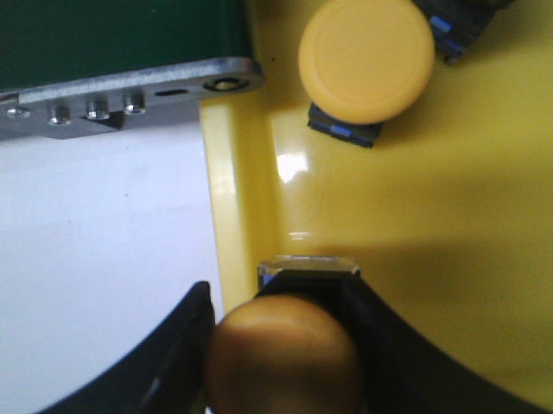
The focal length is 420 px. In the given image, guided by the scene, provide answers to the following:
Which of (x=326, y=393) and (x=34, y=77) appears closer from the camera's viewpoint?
(x=326, y=393)

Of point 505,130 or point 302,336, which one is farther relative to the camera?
point 505,130

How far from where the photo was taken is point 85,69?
0.472ft

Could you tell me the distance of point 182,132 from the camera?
21.3cm

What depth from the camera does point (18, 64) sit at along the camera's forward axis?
5.77 inches

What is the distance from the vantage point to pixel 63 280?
0.22m

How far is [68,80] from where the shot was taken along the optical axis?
14.4 centimetres

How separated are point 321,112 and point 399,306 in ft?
0.32

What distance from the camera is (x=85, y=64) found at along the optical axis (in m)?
0.14

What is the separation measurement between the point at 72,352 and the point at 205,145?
0.14m

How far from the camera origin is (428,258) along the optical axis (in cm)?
19.6

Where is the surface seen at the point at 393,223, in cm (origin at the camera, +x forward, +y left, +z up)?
(19.8, -5.6, -1.2)

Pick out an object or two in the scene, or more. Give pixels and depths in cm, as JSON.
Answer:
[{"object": "glossy yellow plastic tray", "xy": [449, 224], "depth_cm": 19.5}]

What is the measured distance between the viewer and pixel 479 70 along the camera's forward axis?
192 millimetres

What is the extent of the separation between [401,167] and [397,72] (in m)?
0.08

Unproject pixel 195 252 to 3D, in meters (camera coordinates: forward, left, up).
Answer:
(0.214, 0.039, -0.028)

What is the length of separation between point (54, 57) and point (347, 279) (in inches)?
4.76

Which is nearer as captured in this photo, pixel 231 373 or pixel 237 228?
pixel 231 373
